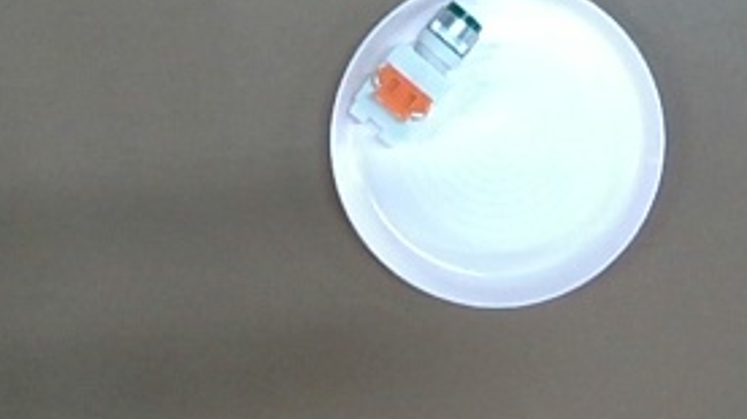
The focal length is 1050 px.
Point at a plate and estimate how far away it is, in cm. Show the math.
Location: (523, 185)
Endpoints: (331, 141), (664, 141)
Span in pixels = 664 - 331 = 333 px
True span: about 18.5 cm
Depth = focal length * true span / span in pixels = 1050 * 18.5 / 333 = 58.3 cm
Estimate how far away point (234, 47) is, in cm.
58.8
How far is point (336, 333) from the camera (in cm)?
60.7
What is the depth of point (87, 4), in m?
0.584
